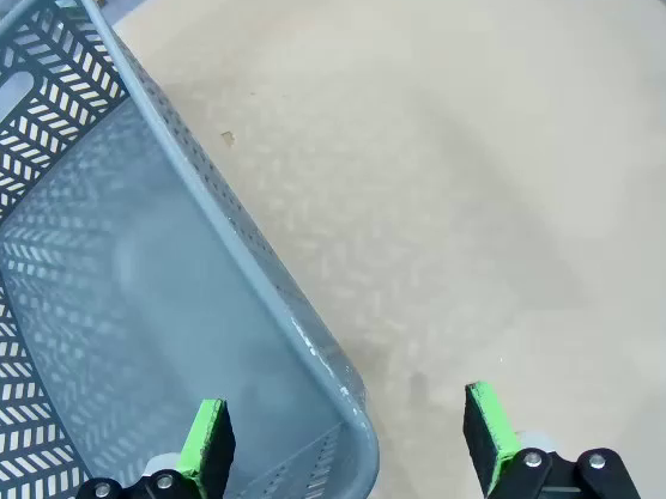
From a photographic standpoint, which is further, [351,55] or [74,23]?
[351,55]

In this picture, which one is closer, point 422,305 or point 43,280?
point 422,305

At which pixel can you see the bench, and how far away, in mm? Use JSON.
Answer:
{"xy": [466, 152], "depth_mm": 257}

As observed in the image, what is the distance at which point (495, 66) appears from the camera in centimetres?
26.5

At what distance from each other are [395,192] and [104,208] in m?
0.20

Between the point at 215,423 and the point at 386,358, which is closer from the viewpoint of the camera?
the point at 215,423

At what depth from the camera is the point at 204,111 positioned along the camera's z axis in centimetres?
28.9

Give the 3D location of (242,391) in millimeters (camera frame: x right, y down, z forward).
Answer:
(-54, 85, 245)

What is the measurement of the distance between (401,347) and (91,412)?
0.711 feet

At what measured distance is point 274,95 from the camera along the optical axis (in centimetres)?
28.3

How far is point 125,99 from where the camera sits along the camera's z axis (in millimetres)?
295

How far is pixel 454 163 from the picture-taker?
0.841ft

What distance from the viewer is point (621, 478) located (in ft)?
0.24

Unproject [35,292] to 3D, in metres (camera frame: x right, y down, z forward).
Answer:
(-0.230, 0.032, 0.279)

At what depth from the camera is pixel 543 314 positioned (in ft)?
0.76

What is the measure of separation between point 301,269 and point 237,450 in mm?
118

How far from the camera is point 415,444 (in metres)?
0.23

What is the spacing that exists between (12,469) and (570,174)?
0.40 m
